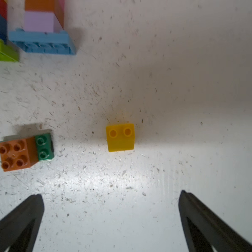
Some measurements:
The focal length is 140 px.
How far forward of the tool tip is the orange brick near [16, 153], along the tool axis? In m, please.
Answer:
Around 0.063 m.
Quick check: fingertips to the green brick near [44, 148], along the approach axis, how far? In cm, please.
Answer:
Around 8.1 cm.
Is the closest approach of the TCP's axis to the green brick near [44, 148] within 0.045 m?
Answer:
No.
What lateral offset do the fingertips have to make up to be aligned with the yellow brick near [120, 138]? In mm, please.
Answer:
12 mm right.
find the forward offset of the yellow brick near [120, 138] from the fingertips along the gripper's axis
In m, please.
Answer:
Around 0.071 m.
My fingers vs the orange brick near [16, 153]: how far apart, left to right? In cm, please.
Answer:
10.4 cm left.
